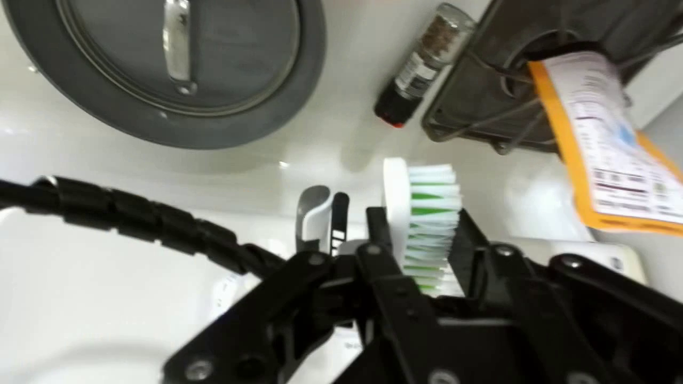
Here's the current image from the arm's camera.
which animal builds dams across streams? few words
The beaver
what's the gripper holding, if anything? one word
Brush
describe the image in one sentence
A black robot gripper holds a brush with white and green bristles above a white surface, with a lidded pan, a small spice grinder, a stove burner and an orange-edged packet nearby.
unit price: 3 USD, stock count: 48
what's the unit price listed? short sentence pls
The unit price is 3 USD.
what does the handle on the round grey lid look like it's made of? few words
Shiny metal
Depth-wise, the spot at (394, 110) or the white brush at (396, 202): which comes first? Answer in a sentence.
That would be the white brush at (396, 202).
